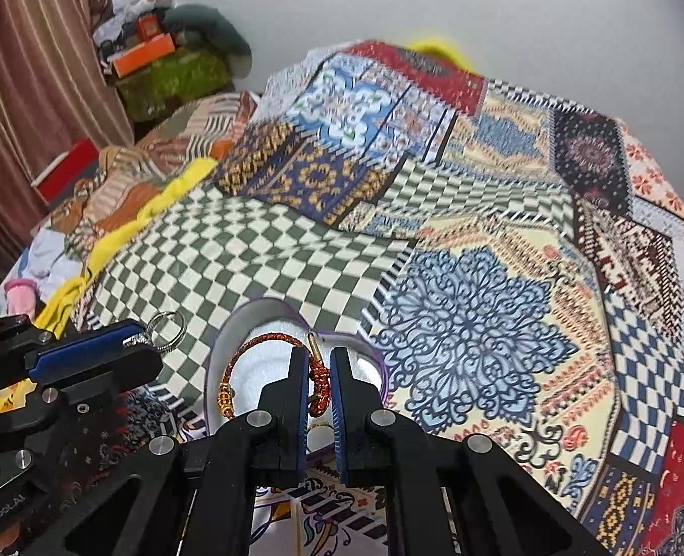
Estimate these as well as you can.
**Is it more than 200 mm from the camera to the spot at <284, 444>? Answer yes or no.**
No.

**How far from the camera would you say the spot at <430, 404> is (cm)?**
About 15.9 cm.

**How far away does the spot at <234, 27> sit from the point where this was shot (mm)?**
About 1097 mm.

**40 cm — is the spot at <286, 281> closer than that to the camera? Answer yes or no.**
Yes.

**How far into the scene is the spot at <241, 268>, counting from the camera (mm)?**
About 233 mm.

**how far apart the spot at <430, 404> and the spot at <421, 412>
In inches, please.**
About 0.3 in.

